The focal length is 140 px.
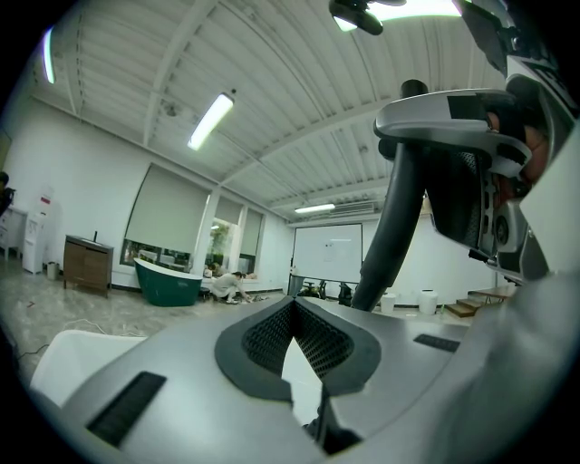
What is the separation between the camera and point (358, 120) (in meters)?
1.242

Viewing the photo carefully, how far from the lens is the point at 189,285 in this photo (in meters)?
1.862

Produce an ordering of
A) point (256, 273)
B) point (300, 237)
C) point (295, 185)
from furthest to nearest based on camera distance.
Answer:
point (256, 273) > point (295, 185) > point (300, 237)

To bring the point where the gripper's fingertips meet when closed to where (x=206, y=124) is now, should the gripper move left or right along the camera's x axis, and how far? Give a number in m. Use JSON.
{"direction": "left", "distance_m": 1.062}

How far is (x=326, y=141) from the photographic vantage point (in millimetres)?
1836

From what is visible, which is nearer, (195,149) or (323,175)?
(195,149)

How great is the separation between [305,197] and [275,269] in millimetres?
2571

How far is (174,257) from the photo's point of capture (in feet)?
7.761

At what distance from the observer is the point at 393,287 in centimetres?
291.7

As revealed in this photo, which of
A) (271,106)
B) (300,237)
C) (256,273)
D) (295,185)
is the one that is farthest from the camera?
(256,273)

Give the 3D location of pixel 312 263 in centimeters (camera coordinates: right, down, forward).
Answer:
(30.1, 52.4, 213.2)

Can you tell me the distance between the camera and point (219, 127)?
1.622 metres

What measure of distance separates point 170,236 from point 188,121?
219.2cm

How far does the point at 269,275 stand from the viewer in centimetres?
423.9

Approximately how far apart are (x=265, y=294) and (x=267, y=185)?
3038mm

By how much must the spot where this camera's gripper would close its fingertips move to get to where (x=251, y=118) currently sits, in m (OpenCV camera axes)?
(-0.577, -1.585, 1.401)

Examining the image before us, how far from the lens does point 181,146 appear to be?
189.8 cm

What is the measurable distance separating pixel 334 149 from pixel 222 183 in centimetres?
246.0

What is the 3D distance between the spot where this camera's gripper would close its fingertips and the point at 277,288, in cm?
481.4

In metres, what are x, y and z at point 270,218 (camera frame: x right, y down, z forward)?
(-0.745, -0.381, 4.415)

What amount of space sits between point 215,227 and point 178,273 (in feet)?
4.777

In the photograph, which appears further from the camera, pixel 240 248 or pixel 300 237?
pixel 240 248

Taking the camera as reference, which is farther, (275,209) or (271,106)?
(275,209)

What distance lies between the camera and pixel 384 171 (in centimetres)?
221.3

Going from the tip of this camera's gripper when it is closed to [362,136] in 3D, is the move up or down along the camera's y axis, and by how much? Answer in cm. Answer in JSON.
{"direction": "up", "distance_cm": 140.6}

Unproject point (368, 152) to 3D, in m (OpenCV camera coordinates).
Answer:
(1.216, -1.264, 1.880)

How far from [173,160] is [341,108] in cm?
302.6
